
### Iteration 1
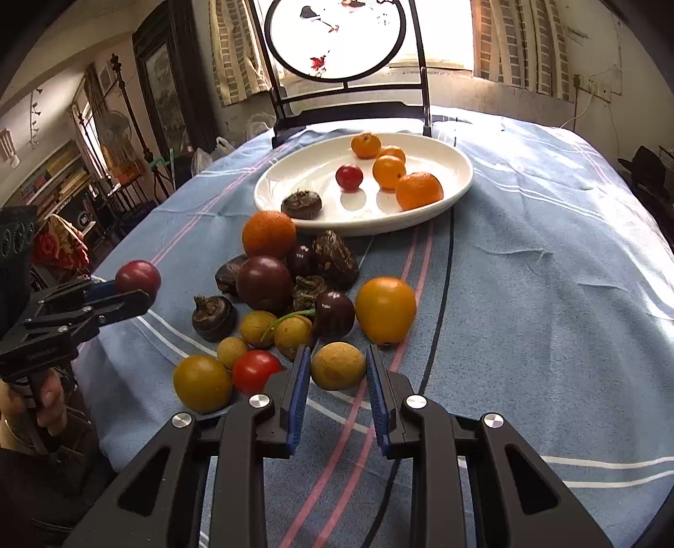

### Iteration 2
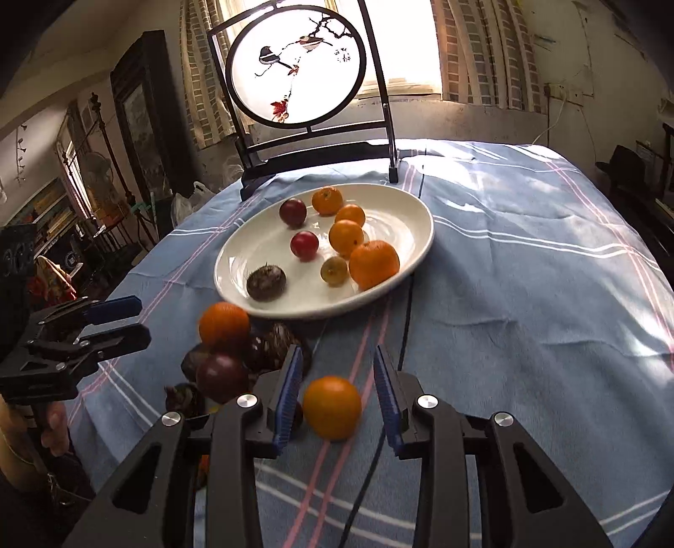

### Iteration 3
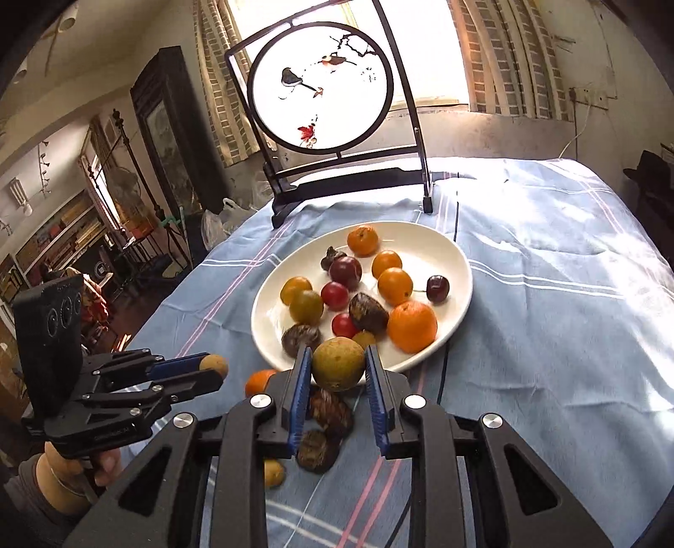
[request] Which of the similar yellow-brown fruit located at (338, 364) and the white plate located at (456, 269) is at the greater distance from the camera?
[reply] the white plate
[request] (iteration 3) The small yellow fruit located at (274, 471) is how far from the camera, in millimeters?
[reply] 163 millimetres
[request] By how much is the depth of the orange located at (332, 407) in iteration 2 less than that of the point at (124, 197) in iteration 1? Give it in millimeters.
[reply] 2178 millimetres
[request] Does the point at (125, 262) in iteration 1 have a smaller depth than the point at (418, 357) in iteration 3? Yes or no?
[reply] no
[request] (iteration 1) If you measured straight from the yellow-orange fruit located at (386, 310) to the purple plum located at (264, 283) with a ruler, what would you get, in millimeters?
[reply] 78 millimetres
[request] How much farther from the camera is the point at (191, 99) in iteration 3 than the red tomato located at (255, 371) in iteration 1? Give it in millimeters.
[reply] 1008 millimetres
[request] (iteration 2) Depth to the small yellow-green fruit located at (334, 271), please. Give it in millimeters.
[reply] 253 millimetres
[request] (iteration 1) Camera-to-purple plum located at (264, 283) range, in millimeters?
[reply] 162 millimetres
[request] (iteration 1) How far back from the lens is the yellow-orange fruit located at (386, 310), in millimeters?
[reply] 142 millimetres
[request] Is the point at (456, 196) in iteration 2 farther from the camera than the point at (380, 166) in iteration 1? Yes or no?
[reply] yes
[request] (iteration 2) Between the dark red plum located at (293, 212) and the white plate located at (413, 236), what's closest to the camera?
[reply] the white plate
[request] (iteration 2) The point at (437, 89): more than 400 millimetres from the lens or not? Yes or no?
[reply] yes
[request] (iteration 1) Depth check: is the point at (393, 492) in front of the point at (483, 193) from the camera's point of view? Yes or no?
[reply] yes
